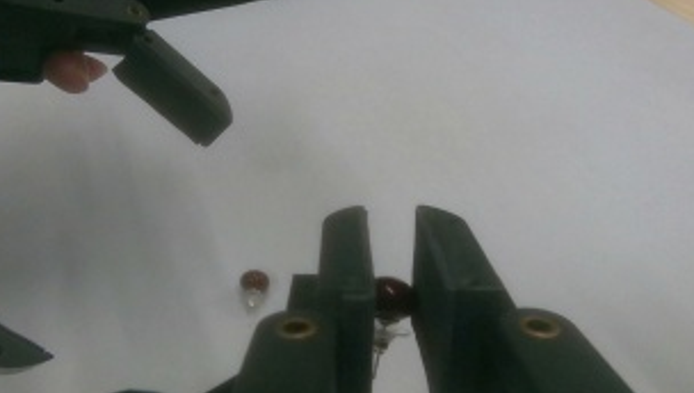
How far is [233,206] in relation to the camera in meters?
0.23

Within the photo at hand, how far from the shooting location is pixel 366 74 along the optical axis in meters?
0.31

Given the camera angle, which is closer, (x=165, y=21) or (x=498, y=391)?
(x=498, y=391)

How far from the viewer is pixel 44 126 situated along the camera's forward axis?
271 mm

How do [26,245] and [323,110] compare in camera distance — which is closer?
[26,245]

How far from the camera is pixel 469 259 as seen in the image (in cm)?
7.6

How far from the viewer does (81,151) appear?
258mm

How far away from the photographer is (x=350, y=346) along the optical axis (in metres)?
0.07

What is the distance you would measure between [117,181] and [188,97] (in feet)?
0.30

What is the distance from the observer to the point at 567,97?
0.952ft

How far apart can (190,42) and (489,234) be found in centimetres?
23.3

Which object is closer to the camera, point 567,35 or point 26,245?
point 26,245

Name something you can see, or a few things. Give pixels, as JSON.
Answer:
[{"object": "clear stub", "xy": [389, 293]}]

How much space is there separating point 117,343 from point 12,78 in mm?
99

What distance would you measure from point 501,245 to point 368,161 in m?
0.08

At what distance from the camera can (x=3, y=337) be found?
11.4 centimetres

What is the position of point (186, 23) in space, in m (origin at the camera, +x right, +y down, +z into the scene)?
(-0.112, -0.120, 0.348)

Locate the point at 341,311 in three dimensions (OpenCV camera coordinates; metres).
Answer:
(-0.001, 0.016, 0.070)
